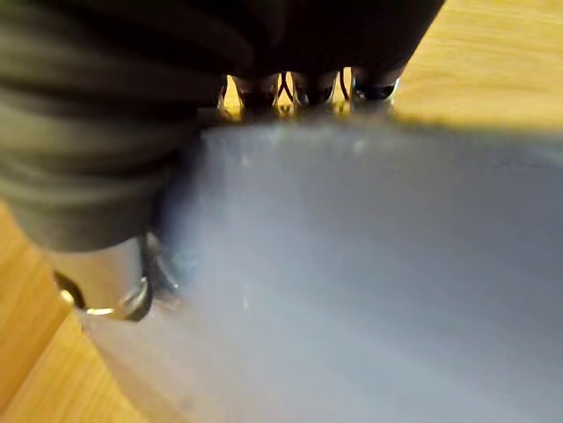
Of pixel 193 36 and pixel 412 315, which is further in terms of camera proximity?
pixel 412 315

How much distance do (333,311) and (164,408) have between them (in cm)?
13.4

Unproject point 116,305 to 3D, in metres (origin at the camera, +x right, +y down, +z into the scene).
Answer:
(-0.052, 0.027, 0.088)

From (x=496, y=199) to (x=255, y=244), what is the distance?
0.214 feet

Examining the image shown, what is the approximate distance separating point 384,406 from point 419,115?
0.550 ft

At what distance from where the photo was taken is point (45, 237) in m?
0.071

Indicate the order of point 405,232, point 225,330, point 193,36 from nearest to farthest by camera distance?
point 193,36 → point 405,232 → point 225,330

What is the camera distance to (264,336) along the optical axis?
4.65 inches

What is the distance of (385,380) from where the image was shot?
8.1cm

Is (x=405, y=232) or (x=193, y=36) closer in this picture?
(x=193, y=36)

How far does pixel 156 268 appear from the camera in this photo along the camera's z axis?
0.098 meters

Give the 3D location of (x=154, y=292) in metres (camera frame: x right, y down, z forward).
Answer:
(-0.046, 0.027, 0.103)

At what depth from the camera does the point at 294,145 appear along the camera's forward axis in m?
0.071

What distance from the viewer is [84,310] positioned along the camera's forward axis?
0.275ft

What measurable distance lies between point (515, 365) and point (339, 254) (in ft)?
0.183

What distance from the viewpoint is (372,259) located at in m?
0.078

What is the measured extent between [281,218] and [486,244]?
0.054 metres

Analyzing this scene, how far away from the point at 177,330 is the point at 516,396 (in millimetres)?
116

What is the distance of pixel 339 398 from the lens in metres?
0.131

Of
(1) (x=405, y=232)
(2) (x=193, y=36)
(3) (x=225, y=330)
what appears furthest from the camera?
(3) (x=225, y=330)

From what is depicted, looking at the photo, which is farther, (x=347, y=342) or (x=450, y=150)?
(x=347, y=342)

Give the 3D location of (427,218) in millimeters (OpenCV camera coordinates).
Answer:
(40, -1, 70)

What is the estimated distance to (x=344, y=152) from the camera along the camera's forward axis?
0.228 feet
